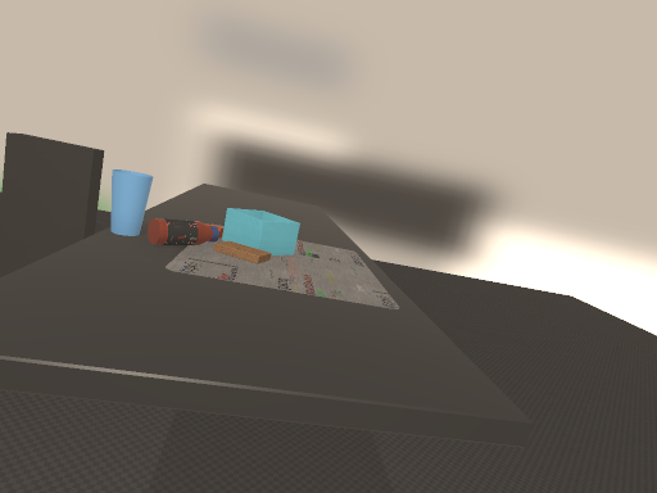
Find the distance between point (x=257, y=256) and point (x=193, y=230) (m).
0.123
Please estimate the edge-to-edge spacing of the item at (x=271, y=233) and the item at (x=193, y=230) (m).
0.049
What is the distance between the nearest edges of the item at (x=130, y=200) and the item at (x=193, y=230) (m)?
0.033
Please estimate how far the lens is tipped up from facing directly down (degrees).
80
